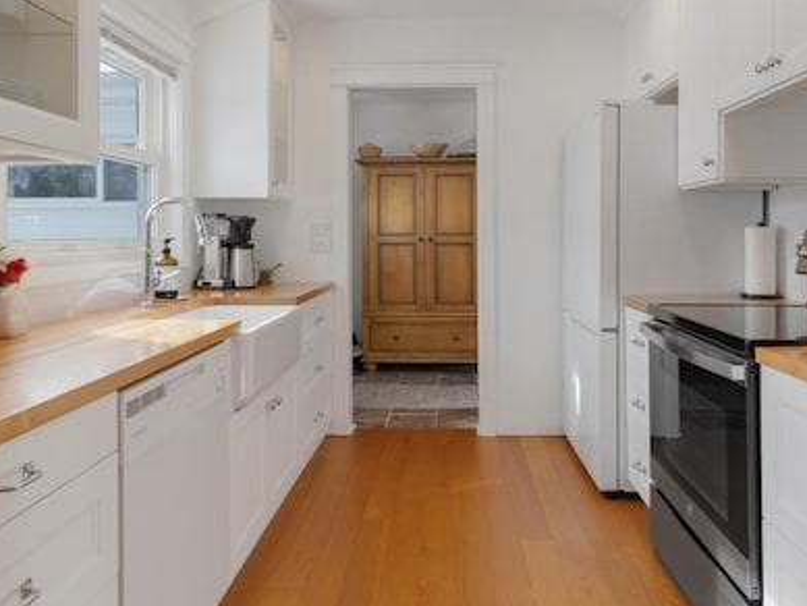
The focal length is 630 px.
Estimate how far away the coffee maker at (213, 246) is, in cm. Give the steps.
Edges: (216, 213), (212, 288)
Physical size: about 38.3 cm
Apparent size = sqrt((216 - 212)^2 + (288 - 213)^2) = 75 px
Depth = focal length * physical size / apparent size = 630 * 38.3 / 75 = 321.7 cm
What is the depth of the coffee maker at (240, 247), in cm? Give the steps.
Edges: (241, 215), (243, 288)
Physical size: about 37.0 cm
Apparent size = sqrt((243 - 241)^2 + (288 - 215)^2) = 73 px
Depth = focal length * physical size / apparent size = 630 * 37.0 / 73 = 319.3 cm
